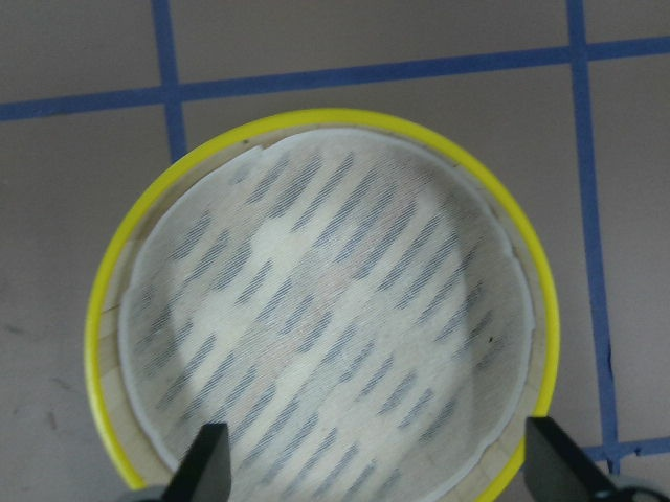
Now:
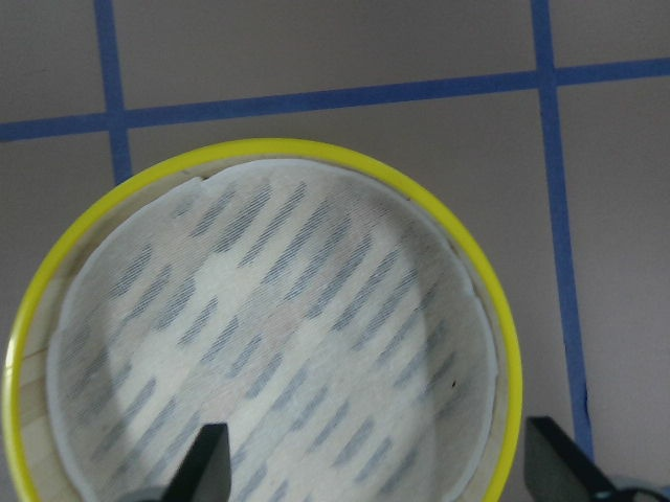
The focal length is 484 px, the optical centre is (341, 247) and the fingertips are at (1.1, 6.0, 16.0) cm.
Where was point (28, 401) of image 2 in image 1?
[105, 352]
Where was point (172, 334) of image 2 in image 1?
[230, 293]
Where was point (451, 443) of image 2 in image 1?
[488, 393]
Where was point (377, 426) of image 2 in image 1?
[420, 377]
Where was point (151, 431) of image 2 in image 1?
[211, 383]
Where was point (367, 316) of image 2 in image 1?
[411, 277]
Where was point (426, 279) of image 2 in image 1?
[467, 243]
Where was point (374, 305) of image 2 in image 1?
[417, 267]
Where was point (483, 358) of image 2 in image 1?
[519, 315]
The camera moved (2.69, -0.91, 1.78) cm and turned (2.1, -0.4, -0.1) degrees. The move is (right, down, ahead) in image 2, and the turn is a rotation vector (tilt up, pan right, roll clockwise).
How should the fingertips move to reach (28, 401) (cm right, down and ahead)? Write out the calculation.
Match in image 1: (105, 352)
Lens distortion: small
With the camera's turn undone = (105, 352) rotated by (-2.1, 0.4, 0.1) degrees = (107, 370)
Disparity in x = 107 - 28 = 79 px
Pixels from centre = 107 - 341 = -234 px
Depth = (focal length * move right - pixels from centre * move ahead) / disparity = (484 * 2.69 - (-234) * 1.78) / 79 = (1301.96 - (-416.52)) / 79 = 1718.48 / 79 = 21.8 cm
Right of the camera = (x - centre x) * depth / focal length = (28 - 341) * 21.8 / 484 = -14.1 cm
Down from the camera = (y - centre y) * depth / focal length = (401 - 247) * 21.8 / 484 = 6.9 cm
From the fingertips = (right, down, depth) - fingertips = (-14.1, 6.9, 21.8) - (1.1, 6.0, 16.0) = (-15.2, 0.9, 5.8) cm
Between the fingers? no
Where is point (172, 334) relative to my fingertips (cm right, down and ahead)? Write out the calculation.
Match in image 1: (230, 293)
Lens distortion: small
With the camera's turn undone = (230, 293) rotated by (-2.1, 0.4, 0.1) degrees = (233, 311)
Disparity in x = 233 - 172 = 61 px
Pixels from centre = 233 - 341 = -108 px
Depth = (focal length * move right - pixels from centre * move ahead) / disparity = (484 * 2.69 - (-108) * 1.78) / 61 = (1301.96 - (-192.24)) / 61 = 1494.2 / 61 = 24.5 cm
Right of the camera = (x - centre x) * depth / focal length = (172 - 341) * 24.5 / 484 = -8.6 cm
Down from the camera = (y - centre y) * depth / focal length = (334 - 247) * 24.5 / 484 = 4.4 cm
From the fingertips = (right, down, depth) - fingertips = (-8.6, 4.4, 24.5) - (1.1, 6.0, 16.0) = (-9.7, -1.6, 8.5) cm
Between the fingers? no
